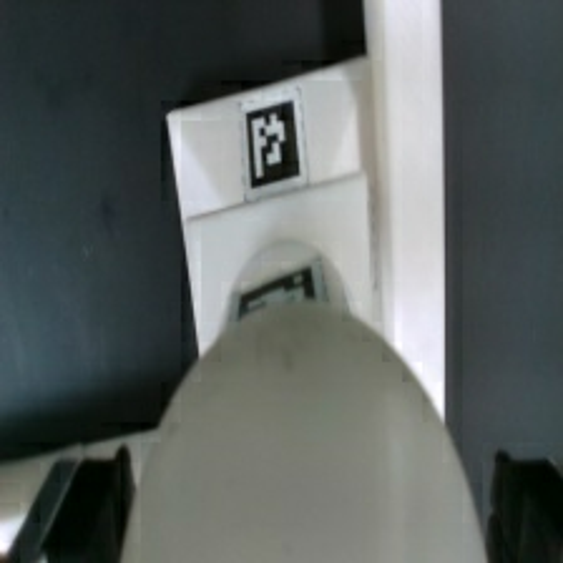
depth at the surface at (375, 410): 6 cm.
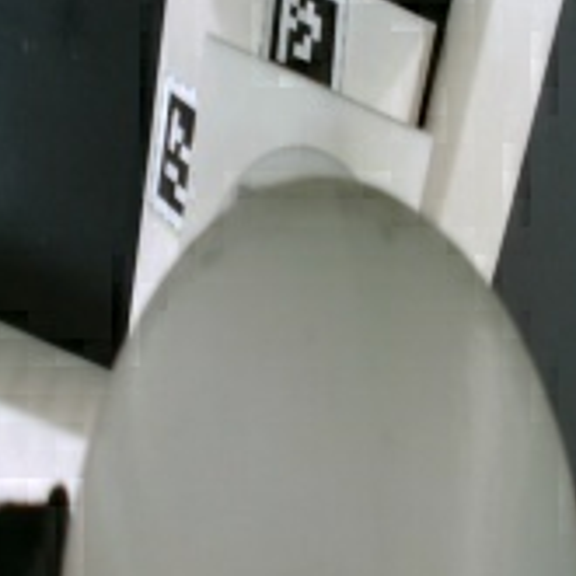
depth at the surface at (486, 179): 17 cm.
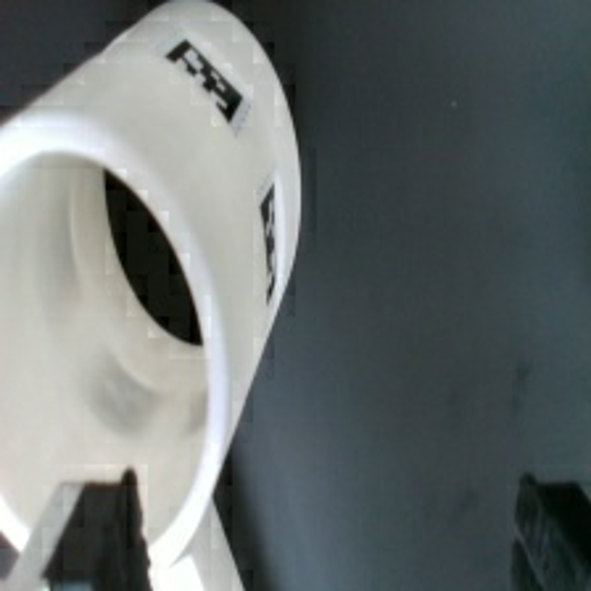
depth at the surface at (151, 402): 15 cm.
